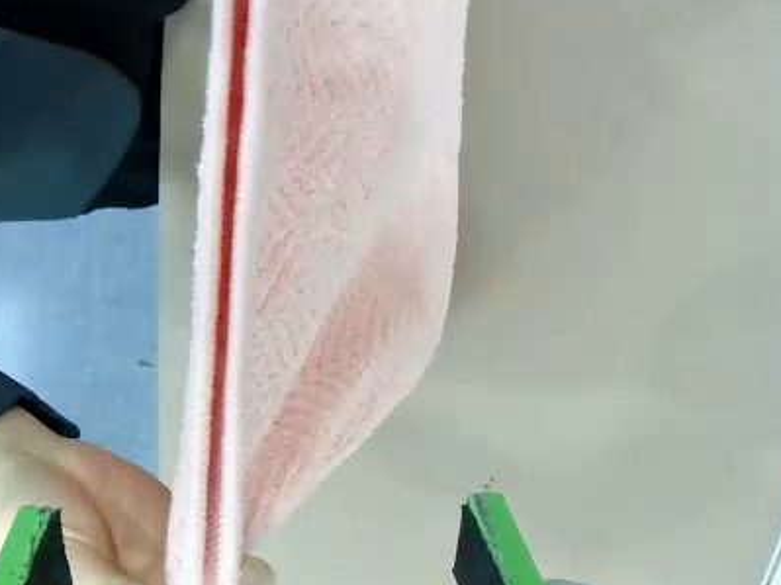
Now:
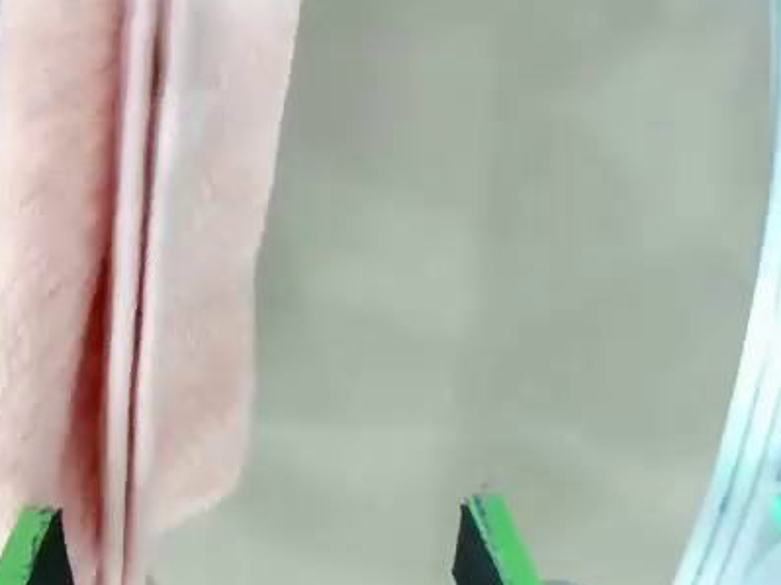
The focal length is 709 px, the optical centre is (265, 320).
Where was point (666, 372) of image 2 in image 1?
[763, 345]
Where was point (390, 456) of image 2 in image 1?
[487, 424]
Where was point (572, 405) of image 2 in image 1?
[667, 377]
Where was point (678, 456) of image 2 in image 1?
[775, 433]
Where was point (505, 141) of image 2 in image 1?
[593, 107]
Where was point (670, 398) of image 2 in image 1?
[767, 372]
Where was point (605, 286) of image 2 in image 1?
[699, 255]
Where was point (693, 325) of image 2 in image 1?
out of view
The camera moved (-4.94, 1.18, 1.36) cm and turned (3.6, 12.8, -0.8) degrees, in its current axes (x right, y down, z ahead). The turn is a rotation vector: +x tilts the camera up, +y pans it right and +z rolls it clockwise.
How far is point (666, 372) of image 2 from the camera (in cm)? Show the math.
Same point in image 1: (763, 345)
Lens distortion: too large to triangulate
Depth by eye ≈ 49.6 cm
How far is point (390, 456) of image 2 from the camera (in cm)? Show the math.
Same point in image 1: (487, 424)
Lens distortion: too large to triangulate
Depth by eye ≈ 56.5 cm
